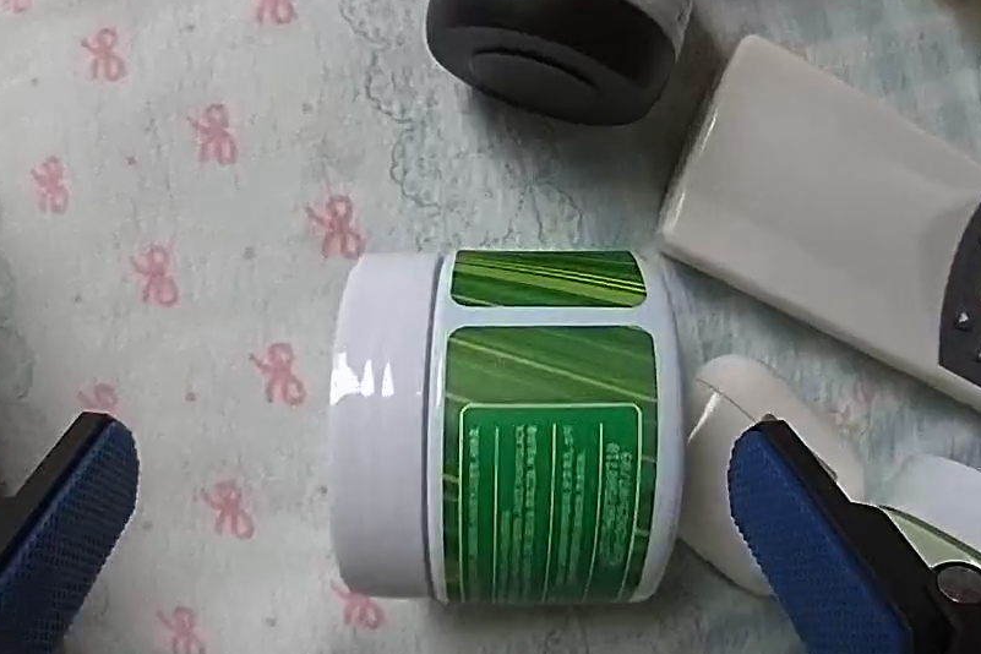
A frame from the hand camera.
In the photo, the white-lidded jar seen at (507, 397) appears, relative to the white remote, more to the left.
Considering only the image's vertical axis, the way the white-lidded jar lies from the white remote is down.
